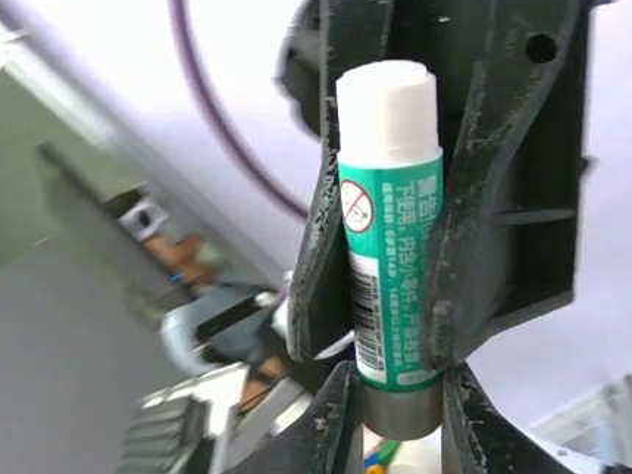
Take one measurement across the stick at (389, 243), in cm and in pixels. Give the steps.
Actual span ≈ 7.2 cm
Endpoints: (389, 61), (389, 437)
Apparent span = 437 − 61 = 376 px
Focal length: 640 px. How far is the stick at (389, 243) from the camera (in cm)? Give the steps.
Depth = focal length × actual span ÷ apparent span = 640 × 7.2 ÷ 376 = 12.3 cm
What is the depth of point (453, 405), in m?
0.115
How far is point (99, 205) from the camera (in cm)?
64.1
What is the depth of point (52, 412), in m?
2.084
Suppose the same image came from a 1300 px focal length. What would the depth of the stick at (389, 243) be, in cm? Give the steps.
Depth = focal length × actual span ÷ apparent span = 1300 × 7.2 ÷ 376 = 24.9 cm
